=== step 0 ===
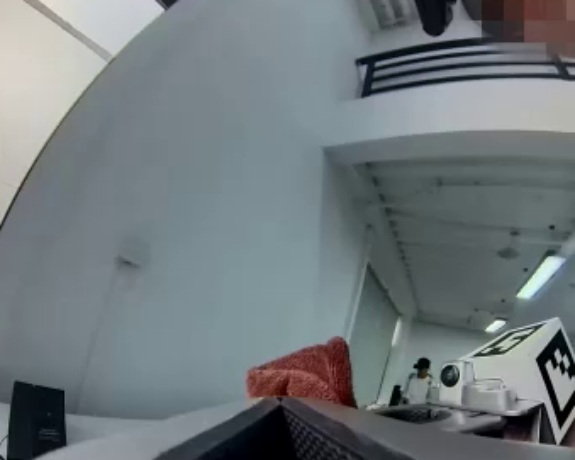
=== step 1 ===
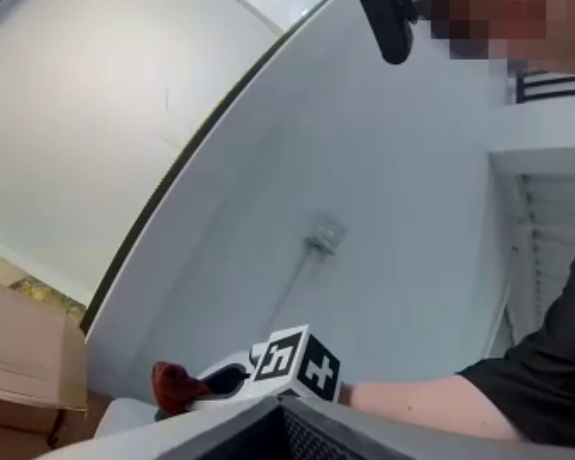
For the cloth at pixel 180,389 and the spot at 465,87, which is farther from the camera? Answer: spot at 465,87
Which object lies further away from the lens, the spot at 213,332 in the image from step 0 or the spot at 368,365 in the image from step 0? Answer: spot at 368,365 in the image from step 0
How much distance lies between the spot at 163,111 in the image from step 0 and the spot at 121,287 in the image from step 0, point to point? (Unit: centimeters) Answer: 60.4
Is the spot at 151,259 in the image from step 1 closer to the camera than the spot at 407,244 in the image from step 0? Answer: yes
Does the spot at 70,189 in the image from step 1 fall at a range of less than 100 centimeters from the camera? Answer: yes
